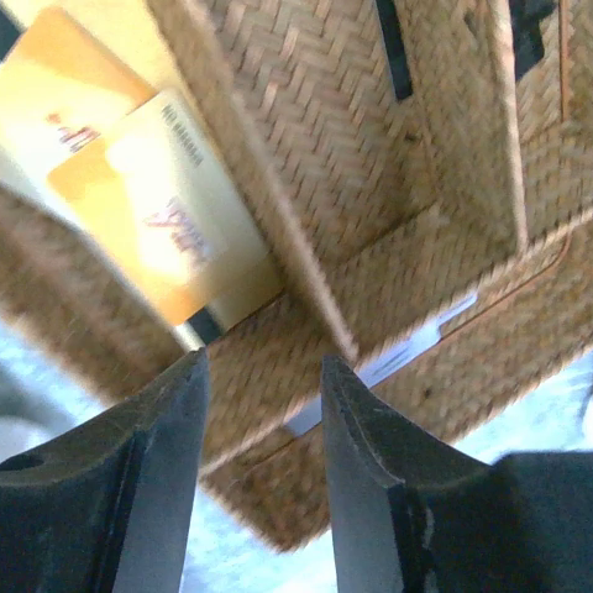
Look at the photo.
Query: Tell me which way, left or right, the TCP should go for the wicker tray at pixel <492, 308>.
Result: Right.
Query: In the direction the fingers point, how far is the wicker tray at pixel <492, 308> ahead of the jaws? [centimeters]
Result: 12.5 centimetres.
